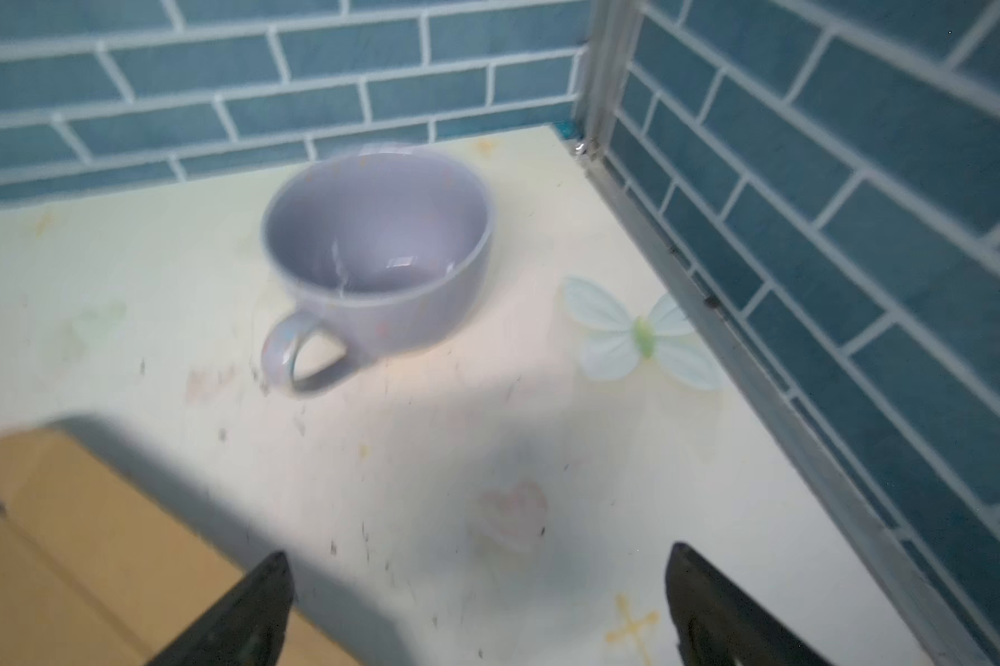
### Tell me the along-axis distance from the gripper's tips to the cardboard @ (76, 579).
about 5.1 centimetres

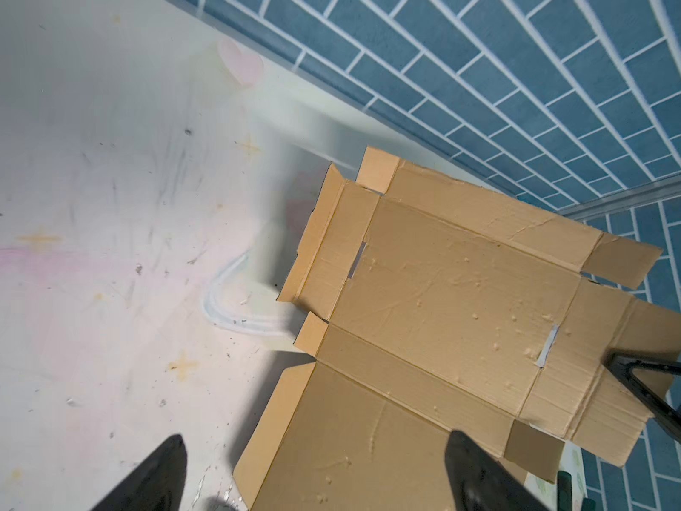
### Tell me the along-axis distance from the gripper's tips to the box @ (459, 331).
about 16.3 centimetres

